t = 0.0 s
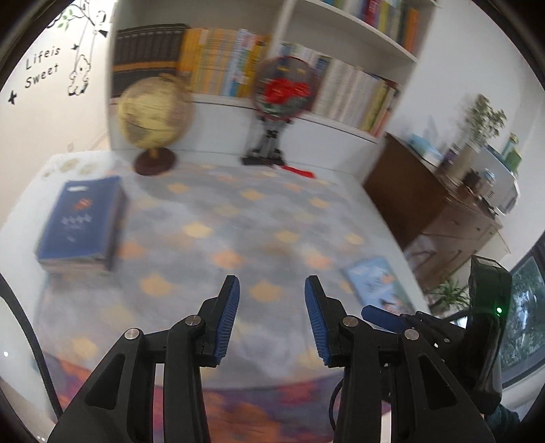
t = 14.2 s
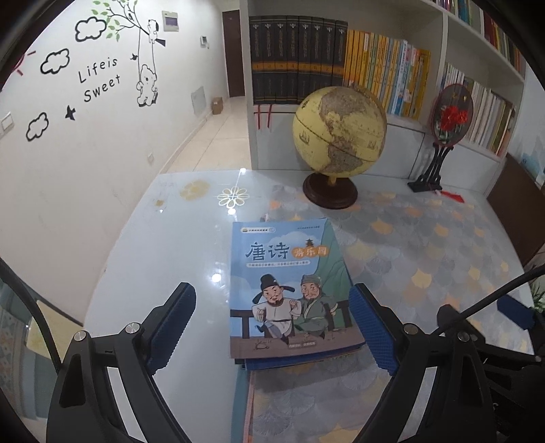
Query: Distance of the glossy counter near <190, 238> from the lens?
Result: 41.9 cm
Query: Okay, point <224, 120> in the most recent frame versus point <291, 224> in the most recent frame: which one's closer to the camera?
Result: point <291, 224> in the most recent frame
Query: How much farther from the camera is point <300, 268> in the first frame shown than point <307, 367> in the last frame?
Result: 16.9 cm
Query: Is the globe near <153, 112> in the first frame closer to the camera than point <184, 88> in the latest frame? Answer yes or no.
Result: yes
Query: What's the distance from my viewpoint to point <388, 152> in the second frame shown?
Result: 49.9 cm
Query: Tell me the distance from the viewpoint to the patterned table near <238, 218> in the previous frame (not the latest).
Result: 46.3 cm
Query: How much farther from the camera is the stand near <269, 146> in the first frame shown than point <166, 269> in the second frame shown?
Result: 26.7 cm
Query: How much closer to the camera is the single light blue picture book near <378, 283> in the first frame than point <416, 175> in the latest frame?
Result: 11.4 cm
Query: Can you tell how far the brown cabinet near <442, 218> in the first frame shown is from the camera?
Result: 50.3 cm
